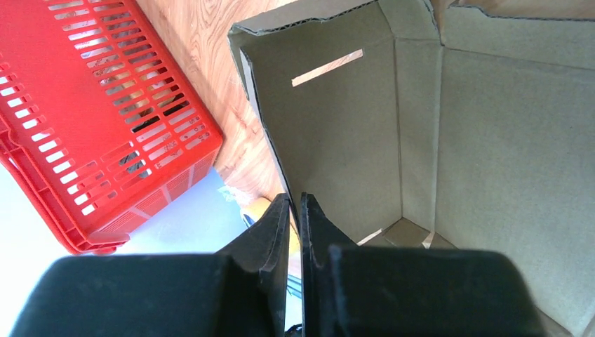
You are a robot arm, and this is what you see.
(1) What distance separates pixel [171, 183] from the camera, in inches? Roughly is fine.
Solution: 18 inches from the camera.
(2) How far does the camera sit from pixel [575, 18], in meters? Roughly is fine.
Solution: About 0.09 meters.
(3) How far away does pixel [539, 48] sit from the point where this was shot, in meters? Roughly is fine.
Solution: Roughly 0.10 meters.
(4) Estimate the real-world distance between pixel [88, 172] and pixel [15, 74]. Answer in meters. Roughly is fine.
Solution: Roughly 0.15 meters.
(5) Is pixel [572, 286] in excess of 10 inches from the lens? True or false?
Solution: false
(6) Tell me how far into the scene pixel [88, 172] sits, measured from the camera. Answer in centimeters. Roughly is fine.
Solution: Looks like 37 centimeters.
